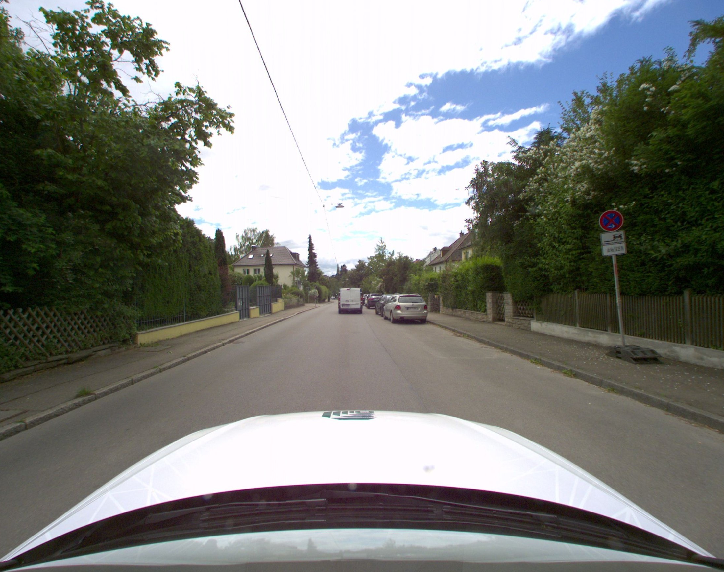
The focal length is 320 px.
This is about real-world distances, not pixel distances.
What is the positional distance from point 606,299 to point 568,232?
6.16 ft

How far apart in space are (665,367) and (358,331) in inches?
344

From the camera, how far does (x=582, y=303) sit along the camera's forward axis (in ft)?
27.8

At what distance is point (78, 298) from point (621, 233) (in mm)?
11378

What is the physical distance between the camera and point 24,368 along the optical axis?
212 inches

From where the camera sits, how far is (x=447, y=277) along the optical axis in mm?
18563

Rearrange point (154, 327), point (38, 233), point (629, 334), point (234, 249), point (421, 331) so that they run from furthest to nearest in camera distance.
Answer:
point (234, 249)
point (421, 331)
point (154, 327)
point (629, 334)
point (38, 233)

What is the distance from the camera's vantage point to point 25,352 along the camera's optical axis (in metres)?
5.46

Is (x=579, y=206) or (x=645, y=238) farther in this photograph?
(x=579, y=206)

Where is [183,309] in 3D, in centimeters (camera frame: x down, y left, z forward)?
(85, 657, 1127)

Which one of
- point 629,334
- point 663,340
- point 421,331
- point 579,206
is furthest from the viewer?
point 421,331

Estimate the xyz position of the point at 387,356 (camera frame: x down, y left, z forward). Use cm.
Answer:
(164, -57, 749)

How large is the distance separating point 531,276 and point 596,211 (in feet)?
8.40

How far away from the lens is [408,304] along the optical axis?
50.5ft

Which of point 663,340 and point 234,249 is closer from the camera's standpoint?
point 663,340

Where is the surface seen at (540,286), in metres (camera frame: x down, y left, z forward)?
(0.03, -5.30, 9.91)

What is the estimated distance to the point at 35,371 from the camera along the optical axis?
5.66 meters

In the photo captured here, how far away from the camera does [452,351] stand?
8.18m

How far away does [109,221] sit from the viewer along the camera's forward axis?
6899 mm

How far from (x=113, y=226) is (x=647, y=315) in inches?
445

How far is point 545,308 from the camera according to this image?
10040 mm

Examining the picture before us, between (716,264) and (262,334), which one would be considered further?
(262,334)

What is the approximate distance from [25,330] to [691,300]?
11.9 m
